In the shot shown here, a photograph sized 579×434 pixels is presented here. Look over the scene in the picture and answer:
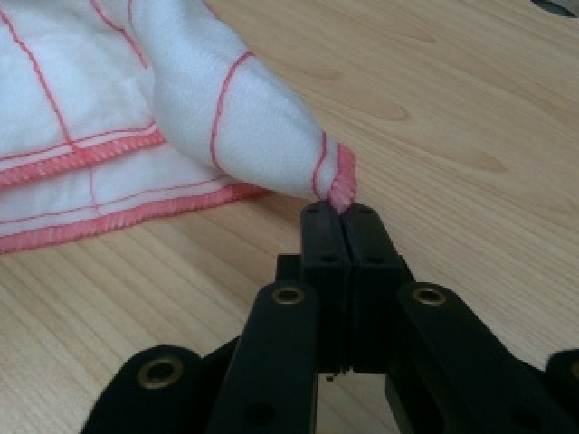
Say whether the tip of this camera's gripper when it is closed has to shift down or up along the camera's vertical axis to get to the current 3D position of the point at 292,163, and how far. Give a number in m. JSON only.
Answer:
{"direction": "up", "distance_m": 0.023}

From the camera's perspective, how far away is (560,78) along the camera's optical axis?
0.211m

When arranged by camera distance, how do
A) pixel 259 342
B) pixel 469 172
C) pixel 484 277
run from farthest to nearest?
pixel 469 172 > pixel 484 277 > pixel 259 342

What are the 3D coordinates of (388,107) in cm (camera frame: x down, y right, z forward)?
(-5.4, 4.9, 19.3)

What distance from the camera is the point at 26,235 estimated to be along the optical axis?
0.485 ft

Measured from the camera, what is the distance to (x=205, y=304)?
5.49 inches

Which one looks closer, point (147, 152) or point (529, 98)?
point (147, 152)

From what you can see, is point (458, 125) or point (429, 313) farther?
point (458, 125)

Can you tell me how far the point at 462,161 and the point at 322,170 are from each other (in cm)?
9.2

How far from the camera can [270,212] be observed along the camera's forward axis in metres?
0.160

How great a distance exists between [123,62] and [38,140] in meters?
0.050

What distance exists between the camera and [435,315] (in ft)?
0.219

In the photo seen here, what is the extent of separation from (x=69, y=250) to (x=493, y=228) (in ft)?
0.548

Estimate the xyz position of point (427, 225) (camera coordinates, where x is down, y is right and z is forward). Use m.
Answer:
(0.003, 0.057, 0.160)

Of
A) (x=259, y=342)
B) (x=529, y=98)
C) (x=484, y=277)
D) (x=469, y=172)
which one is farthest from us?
(x=529, y=98)

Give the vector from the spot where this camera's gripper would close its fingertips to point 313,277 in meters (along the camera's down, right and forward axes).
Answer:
(0.006, -0.006, -0.034)

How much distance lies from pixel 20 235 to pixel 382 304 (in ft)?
0.453

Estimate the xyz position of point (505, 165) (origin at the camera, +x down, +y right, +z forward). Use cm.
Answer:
(-2.4, 9.9, 17.8)

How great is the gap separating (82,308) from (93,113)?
8.0 cm

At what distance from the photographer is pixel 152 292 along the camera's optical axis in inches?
5.55

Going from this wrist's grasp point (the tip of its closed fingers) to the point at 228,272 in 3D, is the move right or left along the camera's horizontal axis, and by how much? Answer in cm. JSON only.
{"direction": "left", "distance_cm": 3.3}

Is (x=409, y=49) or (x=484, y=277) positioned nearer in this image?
(x=484, y=277)

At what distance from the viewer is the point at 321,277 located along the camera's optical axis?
3.08 inches

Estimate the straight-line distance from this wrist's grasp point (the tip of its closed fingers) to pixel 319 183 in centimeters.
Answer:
1.8

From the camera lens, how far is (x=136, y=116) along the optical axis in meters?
0.167

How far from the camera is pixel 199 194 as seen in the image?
161mm

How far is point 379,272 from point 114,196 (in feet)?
0.395
